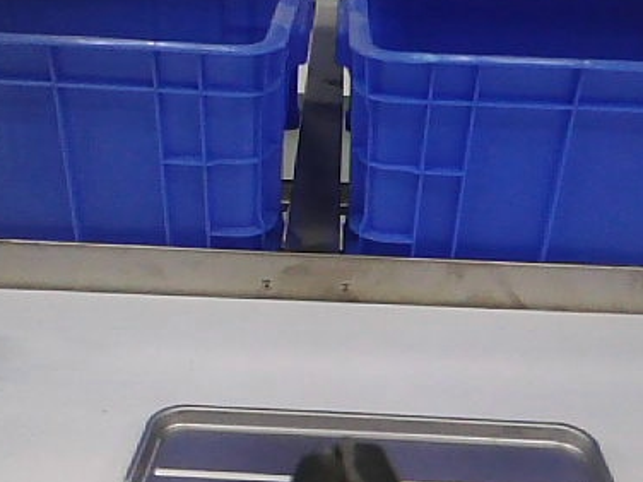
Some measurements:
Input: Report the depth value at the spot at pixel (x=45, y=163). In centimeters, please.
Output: 57.3 cm.
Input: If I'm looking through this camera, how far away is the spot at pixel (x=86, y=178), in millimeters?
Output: 578 mm.
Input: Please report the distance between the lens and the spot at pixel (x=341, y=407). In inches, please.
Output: 18.8 in.
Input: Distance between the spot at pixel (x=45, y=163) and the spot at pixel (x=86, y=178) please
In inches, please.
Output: 1.1 in.
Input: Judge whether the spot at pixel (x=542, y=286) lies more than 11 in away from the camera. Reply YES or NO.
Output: YES.
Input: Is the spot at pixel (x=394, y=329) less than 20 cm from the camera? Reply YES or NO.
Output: NO.
